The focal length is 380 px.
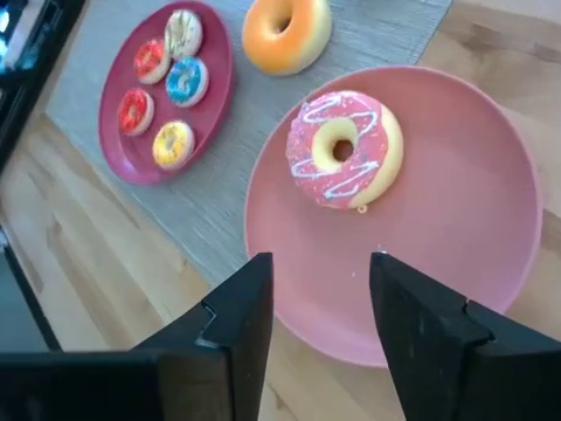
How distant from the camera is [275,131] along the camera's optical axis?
28.9 cm

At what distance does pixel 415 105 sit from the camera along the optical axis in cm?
24.5

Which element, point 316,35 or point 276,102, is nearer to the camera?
point 316,35

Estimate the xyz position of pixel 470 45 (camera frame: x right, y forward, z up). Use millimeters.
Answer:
(130, 253, 113)

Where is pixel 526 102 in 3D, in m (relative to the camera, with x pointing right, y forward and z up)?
(0.154, 0.230, 0.067)

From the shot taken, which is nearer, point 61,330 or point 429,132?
point 429,132

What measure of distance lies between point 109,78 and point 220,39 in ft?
0.51

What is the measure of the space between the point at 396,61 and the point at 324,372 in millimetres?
236

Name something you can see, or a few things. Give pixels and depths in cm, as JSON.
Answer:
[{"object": "pink plate", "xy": [469, 269], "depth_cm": 21.9}]

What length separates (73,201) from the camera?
0.49 m

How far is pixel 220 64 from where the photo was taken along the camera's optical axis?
0.37 metres

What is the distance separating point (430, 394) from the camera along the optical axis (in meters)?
0.07

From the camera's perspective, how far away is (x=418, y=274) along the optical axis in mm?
89

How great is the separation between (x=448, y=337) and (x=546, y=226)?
198 mm

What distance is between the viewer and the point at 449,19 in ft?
0.86

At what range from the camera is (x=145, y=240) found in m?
0.41

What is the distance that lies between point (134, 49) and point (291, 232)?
0.976 ft
